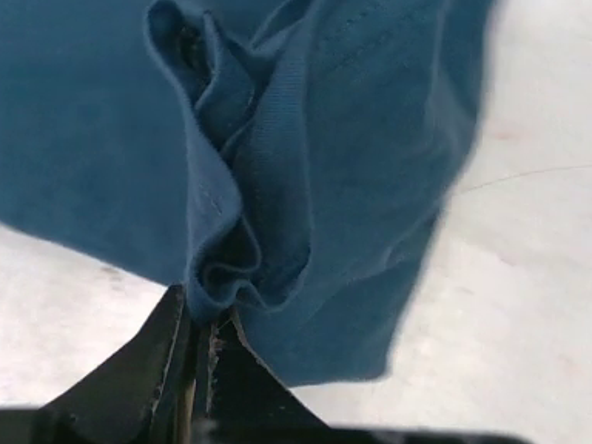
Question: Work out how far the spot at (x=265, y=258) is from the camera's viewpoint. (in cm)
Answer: 14.4 cm

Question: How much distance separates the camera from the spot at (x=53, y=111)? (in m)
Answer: 0.247 m

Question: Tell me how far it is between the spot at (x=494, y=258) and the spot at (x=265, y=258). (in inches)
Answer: 6.0 in

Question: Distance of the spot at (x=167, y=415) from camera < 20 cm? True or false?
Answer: true

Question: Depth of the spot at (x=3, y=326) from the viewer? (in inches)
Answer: 10.1 in

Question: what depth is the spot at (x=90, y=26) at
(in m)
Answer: 0.247 m

